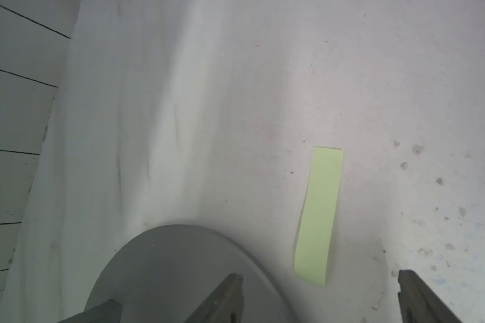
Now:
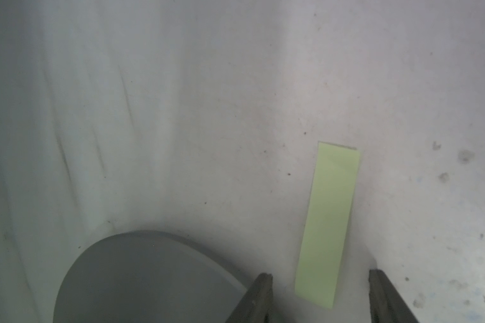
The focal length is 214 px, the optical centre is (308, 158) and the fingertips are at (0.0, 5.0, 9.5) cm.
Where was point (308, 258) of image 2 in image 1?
[304, 241]
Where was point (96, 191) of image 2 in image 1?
[139, 198]
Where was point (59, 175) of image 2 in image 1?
[112, 189]
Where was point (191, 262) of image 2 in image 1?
[212, 244]
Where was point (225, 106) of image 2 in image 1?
[247, 127]
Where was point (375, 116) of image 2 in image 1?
[353, 126]
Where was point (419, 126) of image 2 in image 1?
[383, 130]
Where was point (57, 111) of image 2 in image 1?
[121, 139]
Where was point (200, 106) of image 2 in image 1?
[229, 128]
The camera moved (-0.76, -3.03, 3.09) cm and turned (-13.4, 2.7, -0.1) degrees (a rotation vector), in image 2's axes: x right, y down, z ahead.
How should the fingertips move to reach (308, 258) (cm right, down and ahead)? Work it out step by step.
In image 1: (304, 241)
Lens distortion: small
With the camera's turn undone = (304, 241) rotated by (13.4, -2.7, 0.1) degrees = (294, 187)
Parallax in y = 187 - 258 = -71 px
Pixels from centre = 187 - 158 = 29 px
Depth = (focal length · move down - pixels from centre · move ahead) / parallax = (214 · (-3.03) - 29 · 3.09) / (-71) = (-648.42 - 89.61) / (-71) = -738.03 / (-71) = 10.4 cm
Right of the camera ≈ 0.0 cm
Down from the camera ≈ 4.6 cm
From the fingertips = (right, down, depth) - fingertips = (0.0, 4.6, 10.4) - (0.0, 5.0, 9.5) = (0.0, -0.4, 0.9) cm
Is that point where the fingertips would close? maybe
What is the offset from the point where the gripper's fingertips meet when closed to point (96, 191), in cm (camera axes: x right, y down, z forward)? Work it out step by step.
In image 1: (139, 198)
Lens distortion: small
With the camera's turn undone = (139, 198) rotated by (13.4, -2.7, 0.1) degrees = (125, 148)
Parallax in y = 148 - 191 = -43 px
Pixels from centre = 148 - 158 = -10 px
Depth = (focal length · move down - pixels from centre · move ahead) / parallax = (214 · (-3.03) - (-10) · 3.09) / (-43) = (-648.42 - (-30.9)) / (-43) = -617.52 / (-43) = 14.4 cm
Right of the camera = (x - centre x) · depth / focal length = (96 - 308) · 14.4 / 214 = -14.3 cm
Down from the camera = (y - centre y) · depth / focal length = (191 - 158) · 14.4 / 214 = 2.2 cm
From the fingertips = (right, down, depth) - fingertips = (-14.3, 2.2, 14.4) - (0.0, 5.0, 9.5) = (-14.3, -2.8, 4.9) cm
Is that point where the fingertips would close? no
